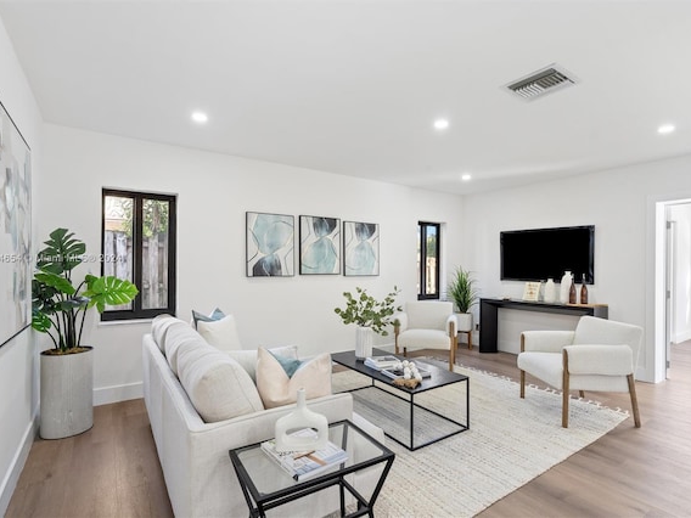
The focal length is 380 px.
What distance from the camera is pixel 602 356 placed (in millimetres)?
3063

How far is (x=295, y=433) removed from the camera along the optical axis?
1.62m

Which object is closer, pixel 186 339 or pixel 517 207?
pixel 186 339

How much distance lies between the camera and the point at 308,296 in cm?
488

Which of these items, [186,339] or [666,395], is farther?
[666,395]

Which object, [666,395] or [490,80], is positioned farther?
[666,395]

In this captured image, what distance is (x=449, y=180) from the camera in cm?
547

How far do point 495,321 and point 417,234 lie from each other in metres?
1.78

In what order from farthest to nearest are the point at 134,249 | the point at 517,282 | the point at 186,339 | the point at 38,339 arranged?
the point at 517,282 → the point at 134,249 → the point at 38,339 → the point at 186,339

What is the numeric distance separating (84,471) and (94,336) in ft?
4.83

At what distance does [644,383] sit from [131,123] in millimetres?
5904

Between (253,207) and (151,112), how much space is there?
1541mm

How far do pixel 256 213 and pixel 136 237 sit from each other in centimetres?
125

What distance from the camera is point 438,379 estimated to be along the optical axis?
3.03 meters

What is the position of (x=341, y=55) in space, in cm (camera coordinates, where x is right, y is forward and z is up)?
(-2, 227, 121)

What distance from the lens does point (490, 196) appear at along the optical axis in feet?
20.3

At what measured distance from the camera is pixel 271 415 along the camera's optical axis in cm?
170

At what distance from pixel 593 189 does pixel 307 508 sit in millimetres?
5051

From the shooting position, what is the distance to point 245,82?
264 cm

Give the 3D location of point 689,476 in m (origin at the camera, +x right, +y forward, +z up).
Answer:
(2.16, 2.34, -1.36)

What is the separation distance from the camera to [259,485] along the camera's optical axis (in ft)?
4.54

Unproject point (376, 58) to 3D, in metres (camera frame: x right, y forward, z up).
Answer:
(0.19, 2.30, 1.21)

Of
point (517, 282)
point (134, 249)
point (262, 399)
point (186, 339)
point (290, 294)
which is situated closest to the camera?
point (262, 399)
